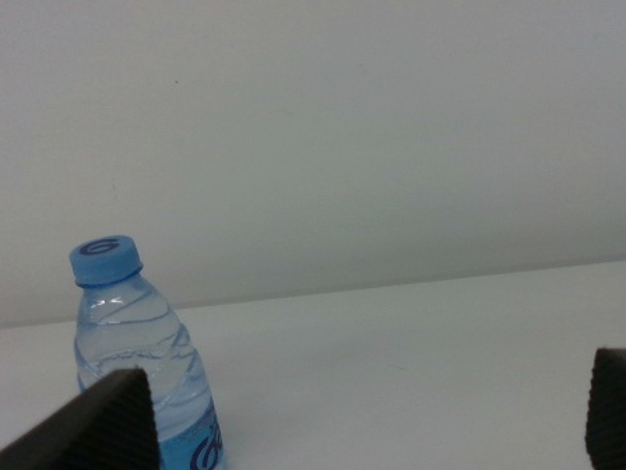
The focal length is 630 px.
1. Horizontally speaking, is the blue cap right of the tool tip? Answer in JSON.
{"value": false}
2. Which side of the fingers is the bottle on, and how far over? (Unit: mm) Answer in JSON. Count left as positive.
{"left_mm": 118}
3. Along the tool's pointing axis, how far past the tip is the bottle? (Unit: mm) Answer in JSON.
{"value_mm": 190}
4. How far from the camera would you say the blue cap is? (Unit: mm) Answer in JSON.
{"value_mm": 325}
